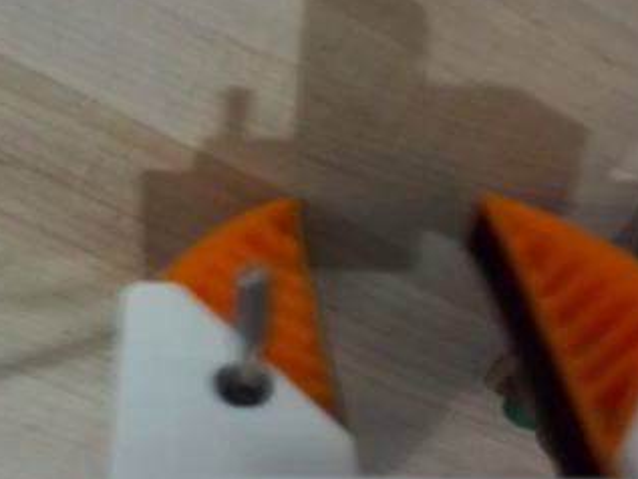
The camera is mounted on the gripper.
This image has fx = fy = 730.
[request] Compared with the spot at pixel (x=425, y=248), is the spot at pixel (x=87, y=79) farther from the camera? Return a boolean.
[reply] false
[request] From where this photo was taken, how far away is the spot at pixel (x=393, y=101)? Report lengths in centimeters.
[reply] 16.5
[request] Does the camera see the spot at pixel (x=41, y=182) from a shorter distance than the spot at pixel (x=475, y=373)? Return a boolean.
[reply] true
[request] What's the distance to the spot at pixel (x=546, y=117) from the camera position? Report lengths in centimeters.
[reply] 17.1
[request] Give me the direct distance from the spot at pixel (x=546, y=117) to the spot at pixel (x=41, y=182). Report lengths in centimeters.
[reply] 11.5
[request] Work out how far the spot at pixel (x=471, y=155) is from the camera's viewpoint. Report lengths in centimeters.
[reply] 17.4
